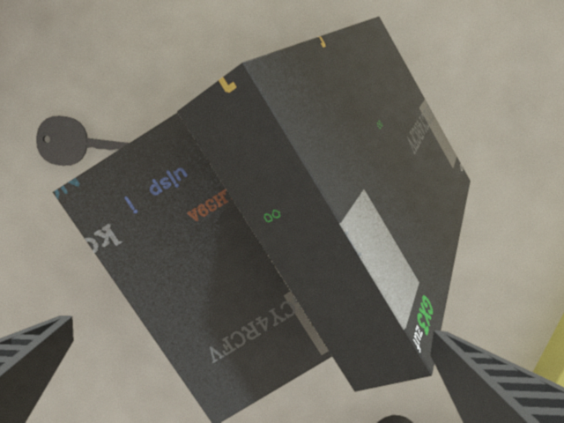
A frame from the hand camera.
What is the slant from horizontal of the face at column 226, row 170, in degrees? 31 deg
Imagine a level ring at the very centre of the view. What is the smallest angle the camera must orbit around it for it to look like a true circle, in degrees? 9 deg
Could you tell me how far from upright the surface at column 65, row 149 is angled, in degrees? 90 deg
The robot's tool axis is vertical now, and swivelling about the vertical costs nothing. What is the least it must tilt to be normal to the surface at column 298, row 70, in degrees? 59 deg
